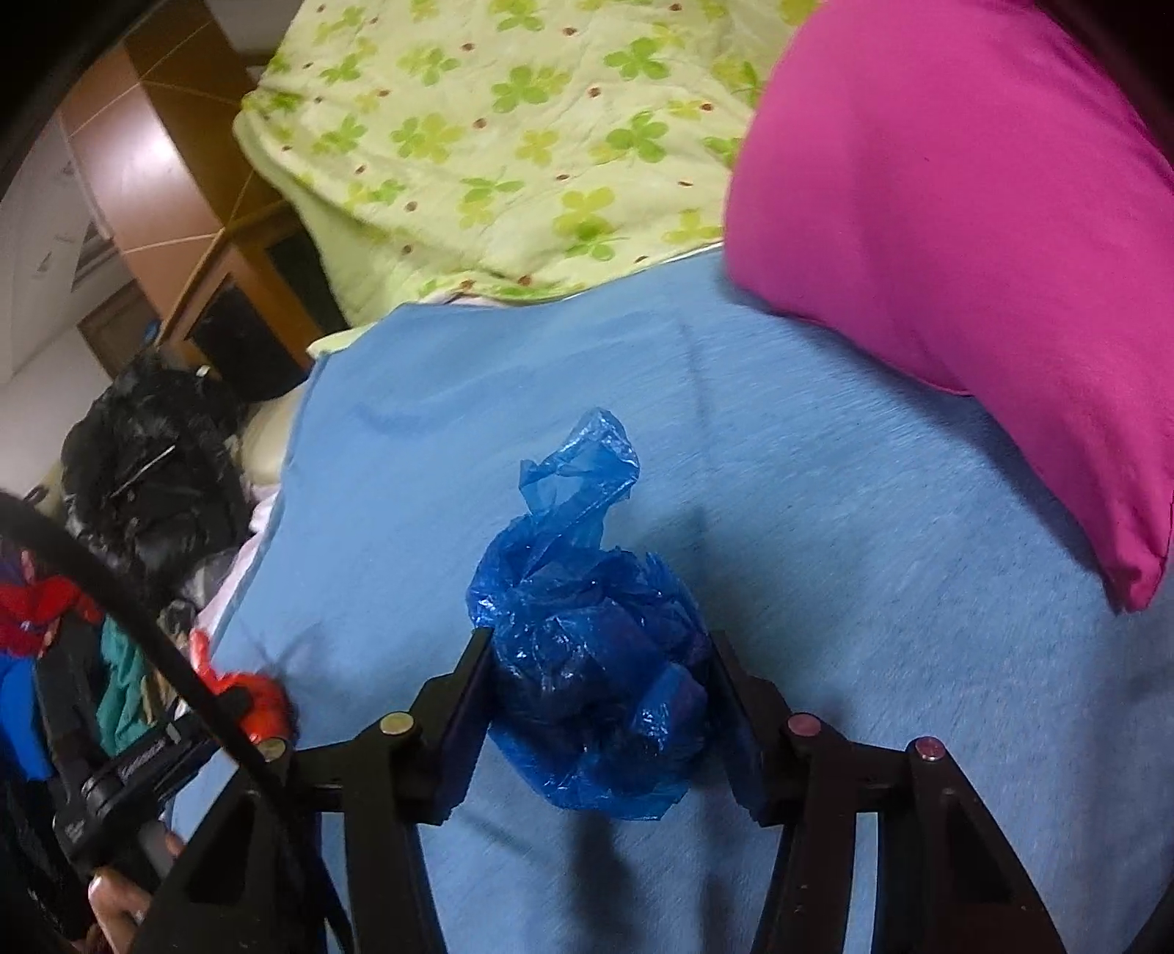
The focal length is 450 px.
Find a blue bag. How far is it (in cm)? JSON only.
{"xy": [601, 641], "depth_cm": 10.1}
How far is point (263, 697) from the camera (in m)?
0.213
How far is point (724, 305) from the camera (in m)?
0.301
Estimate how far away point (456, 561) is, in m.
0.248
